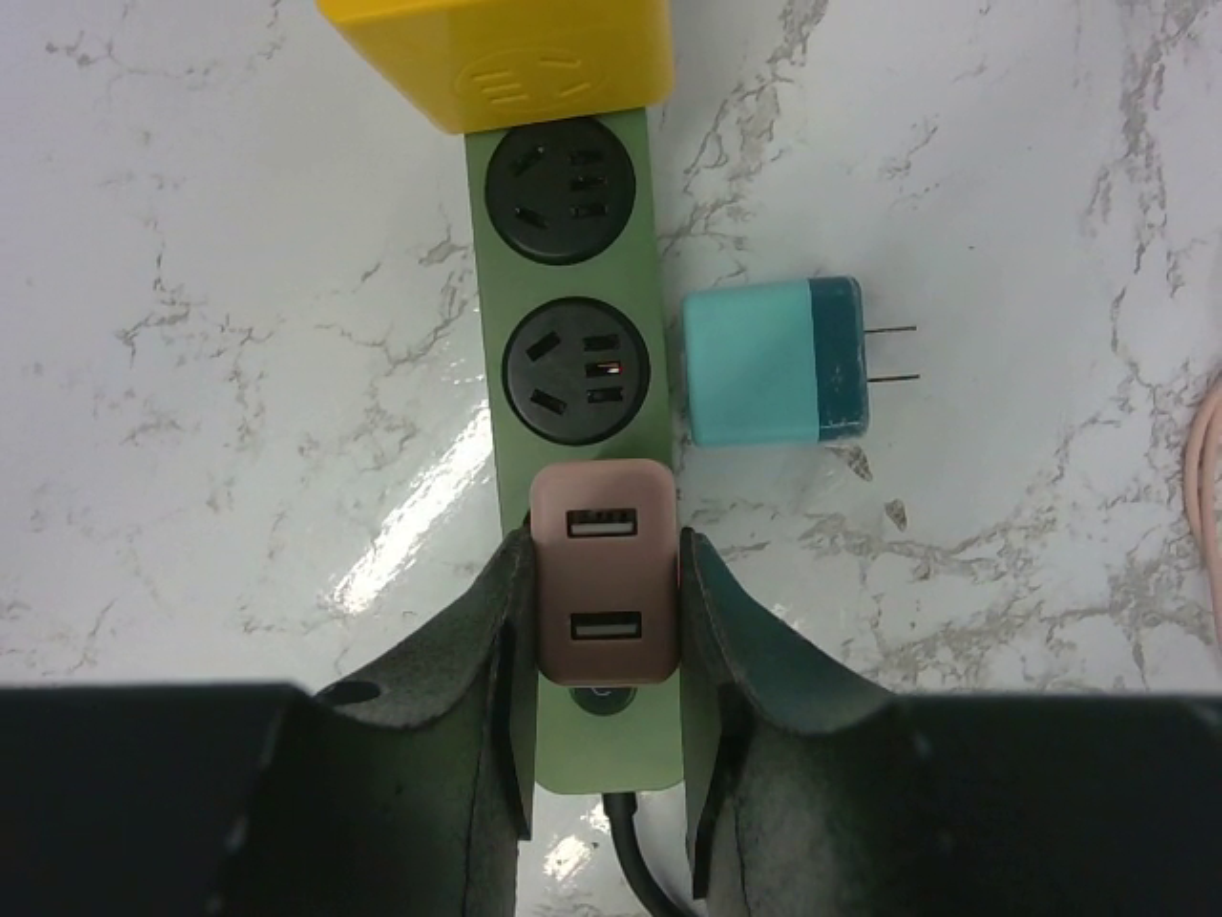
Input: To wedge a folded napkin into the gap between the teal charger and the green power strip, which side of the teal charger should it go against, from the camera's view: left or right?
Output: left
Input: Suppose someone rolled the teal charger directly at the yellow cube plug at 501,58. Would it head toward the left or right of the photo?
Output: left
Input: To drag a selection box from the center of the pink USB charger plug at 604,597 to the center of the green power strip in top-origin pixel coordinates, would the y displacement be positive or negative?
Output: negative
